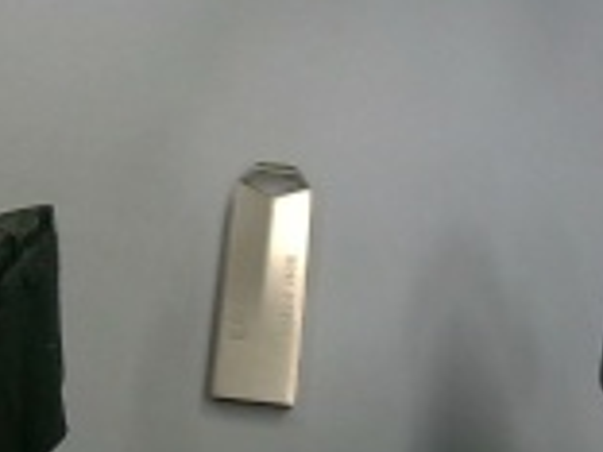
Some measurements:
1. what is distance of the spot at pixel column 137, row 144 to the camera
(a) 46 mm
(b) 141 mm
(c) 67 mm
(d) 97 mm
(b) 141 mm
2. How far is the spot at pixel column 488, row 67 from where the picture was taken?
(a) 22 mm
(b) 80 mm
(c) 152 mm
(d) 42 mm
(c) 152 mm
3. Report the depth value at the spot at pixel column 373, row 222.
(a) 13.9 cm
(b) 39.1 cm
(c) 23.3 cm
(a) 13.9 cm
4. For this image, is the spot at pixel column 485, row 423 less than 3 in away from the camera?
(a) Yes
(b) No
(b) No
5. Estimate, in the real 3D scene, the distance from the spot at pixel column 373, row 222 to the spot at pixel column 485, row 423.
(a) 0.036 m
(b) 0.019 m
(a) 0.036 m
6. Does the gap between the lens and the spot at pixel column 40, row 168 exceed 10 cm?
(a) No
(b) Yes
(b) Yes
